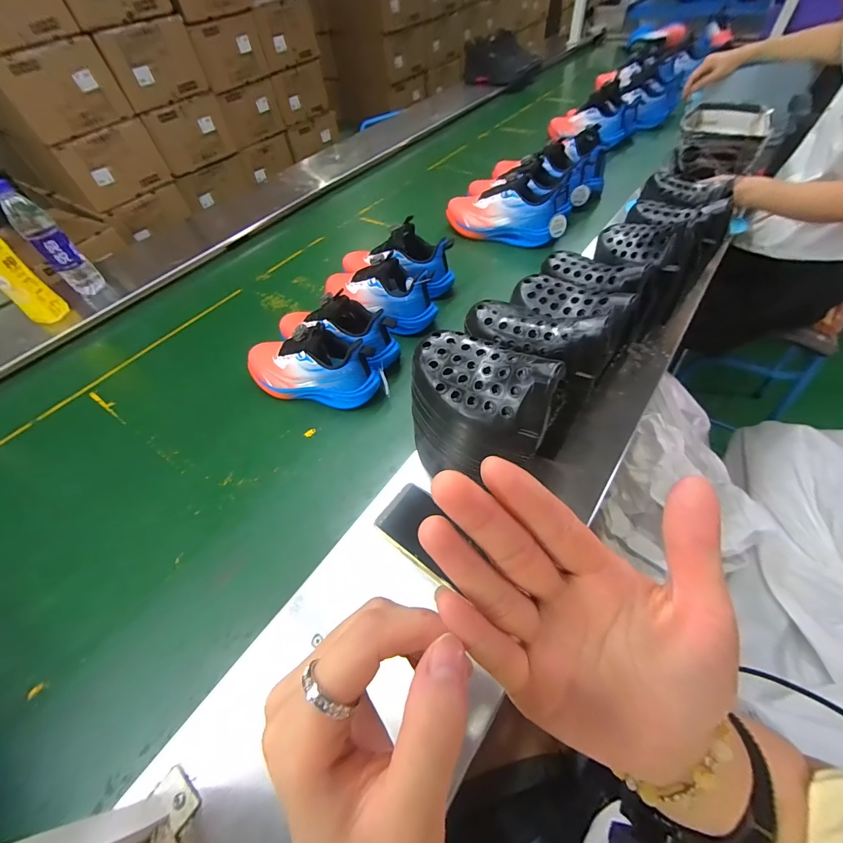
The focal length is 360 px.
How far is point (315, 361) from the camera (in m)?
0.564
